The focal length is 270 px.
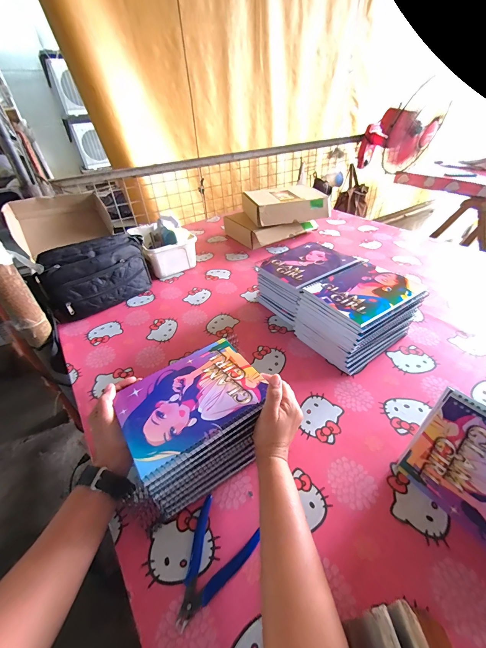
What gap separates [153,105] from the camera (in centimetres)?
120.7

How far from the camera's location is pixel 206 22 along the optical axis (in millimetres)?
1138

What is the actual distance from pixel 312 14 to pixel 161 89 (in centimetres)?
91.5

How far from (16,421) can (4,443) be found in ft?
0.525

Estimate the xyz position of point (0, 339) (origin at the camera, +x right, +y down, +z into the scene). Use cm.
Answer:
(-152.6, 9.8, 173.0)

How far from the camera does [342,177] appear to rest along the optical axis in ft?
5.402

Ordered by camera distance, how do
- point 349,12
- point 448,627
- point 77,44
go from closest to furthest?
point 448,627
point 77,44
point 349,12

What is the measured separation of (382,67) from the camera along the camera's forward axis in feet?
5.459

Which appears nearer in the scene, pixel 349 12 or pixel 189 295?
pixel 189 295

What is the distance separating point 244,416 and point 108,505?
0.204 meters

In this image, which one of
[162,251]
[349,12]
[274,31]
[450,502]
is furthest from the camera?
[349,12]

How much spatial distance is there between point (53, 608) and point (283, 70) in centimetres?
200.4

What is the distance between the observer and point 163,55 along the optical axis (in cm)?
109.0

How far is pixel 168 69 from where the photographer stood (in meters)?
1.113

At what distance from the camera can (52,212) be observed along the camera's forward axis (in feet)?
3.276

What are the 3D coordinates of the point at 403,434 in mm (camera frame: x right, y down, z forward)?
(257, 177, 441)

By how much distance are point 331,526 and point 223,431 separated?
18.5 centimetres

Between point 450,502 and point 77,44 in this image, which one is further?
point 77,44

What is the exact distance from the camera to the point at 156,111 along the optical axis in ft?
4.043

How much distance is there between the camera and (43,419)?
1.449 metres

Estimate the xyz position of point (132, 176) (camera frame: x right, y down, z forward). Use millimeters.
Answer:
(-449, -597, 1115)

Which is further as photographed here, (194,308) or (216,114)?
(216,114)

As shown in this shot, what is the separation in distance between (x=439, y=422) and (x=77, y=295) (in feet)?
2.461
